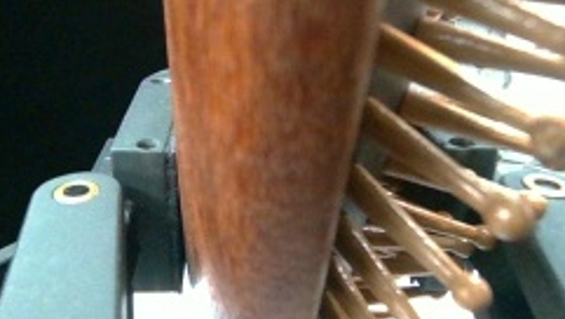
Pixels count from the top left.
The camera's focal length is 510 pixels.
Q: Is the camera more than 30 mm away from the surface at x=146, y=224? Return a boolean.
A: True
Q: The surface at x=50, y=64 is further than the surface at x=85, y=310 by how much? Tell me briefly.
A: 1069 mm.
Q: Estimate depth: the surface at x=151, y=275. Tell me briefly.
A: Approximately 86 mm.
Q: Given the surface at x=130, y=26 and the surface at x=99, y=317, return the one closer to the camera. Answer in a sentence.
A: That's the surface at x=99, y=317.
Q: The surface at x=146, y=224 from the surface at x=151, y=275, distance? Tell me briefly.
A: Around 10 mm.
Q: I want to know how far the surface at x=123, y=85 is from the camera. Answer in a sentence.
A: It's roughly 1254 mm from the lens.
